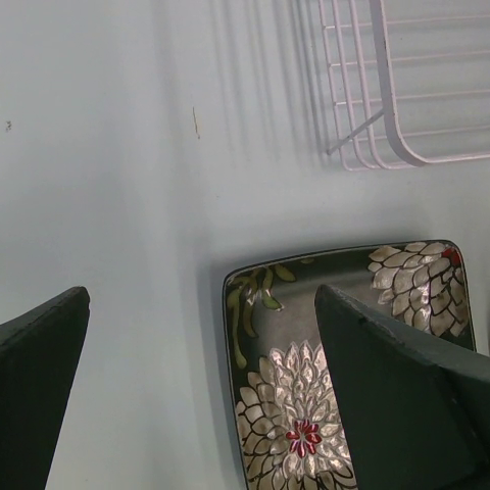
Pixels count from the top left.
> teleop check: sideways distance from claw to the rack located at (430, 77)? Use a full sentence.
The side-to-side move that centers the gripper on the rack located at (430, 77) is 0.195 m to the right.
